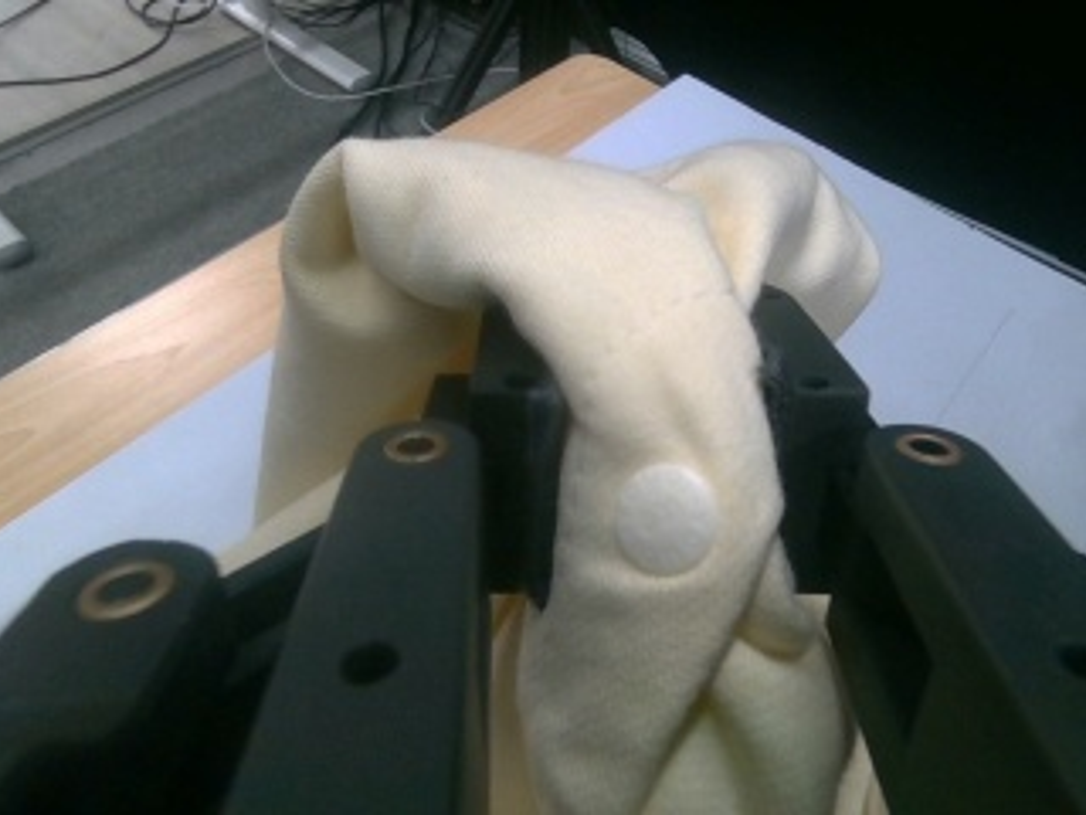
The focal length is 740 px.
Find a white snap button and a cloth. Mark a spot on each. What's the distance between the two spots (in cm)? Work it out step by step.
White snap button: pixel (666, 517), depth ≈ 7.9 cm
Cloth: pixel (670, 711), depth ≈ 7.9 cm
Difference across the image ≈ 2.1 cm
Depth difference = 7.9 - 7.9 = 0.0 cm
Total distance = √(difference across the image² + depth difference²) = √(2.1² + 0.0²) = 2.1 cm
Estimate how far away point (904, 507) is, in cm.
7.1
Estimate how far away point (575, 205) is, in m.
0.09
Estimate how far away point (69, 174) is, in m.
1.43
